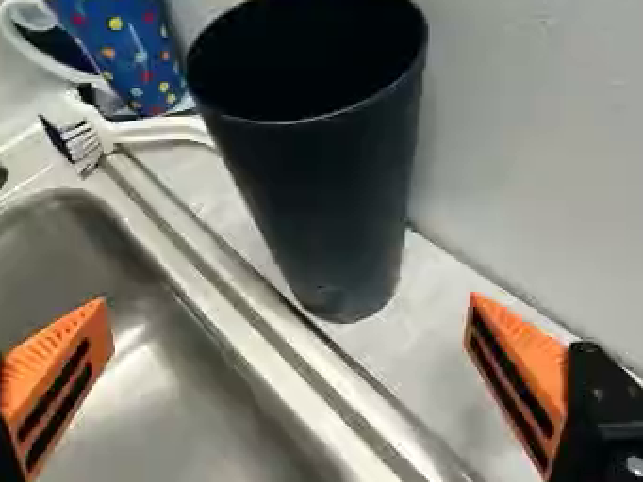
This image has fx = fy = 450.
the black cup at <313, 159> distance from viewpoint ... 0.149 m
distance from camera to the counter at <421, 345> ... 0.267 m
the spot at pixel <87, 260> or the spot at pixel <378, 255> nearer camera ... The spot at pixel <378, 255>
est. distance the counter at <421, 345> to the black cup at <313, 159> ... 0.158 m
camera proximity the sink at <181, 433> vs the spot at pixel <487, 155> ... The spot at pixel <487, 155>
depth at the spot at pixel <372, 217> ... 0.191 m
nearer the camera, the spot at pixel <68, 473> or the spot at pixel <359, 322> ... The spot at pixel <359, 322>
